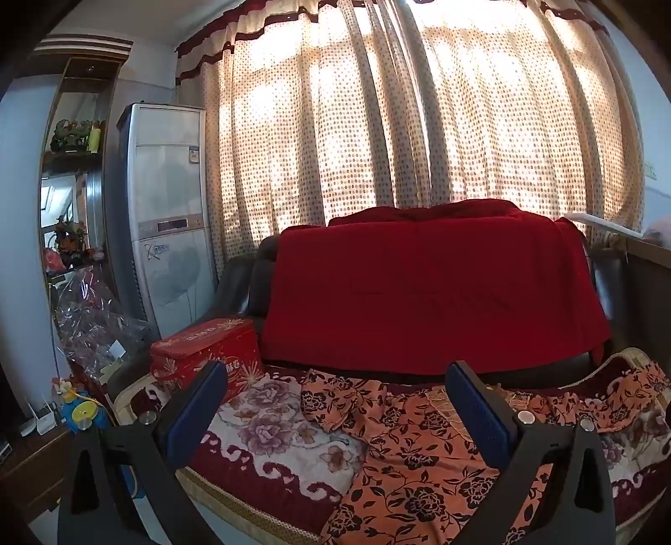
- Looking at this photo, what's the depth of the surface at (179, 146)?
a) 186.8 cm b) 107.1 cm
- b
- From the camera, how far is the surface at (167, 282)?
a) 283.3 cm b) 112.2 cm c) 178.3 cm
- b
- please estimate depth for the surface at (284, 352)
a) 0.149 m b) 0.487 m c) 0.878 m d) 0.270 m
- c
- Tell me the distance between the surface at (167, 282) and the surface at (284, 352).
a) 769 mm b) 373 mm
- a
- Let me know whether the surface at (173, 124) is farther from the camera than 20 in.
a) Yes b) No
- a
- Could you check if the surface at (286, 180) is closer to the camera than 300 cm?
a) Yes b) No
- a
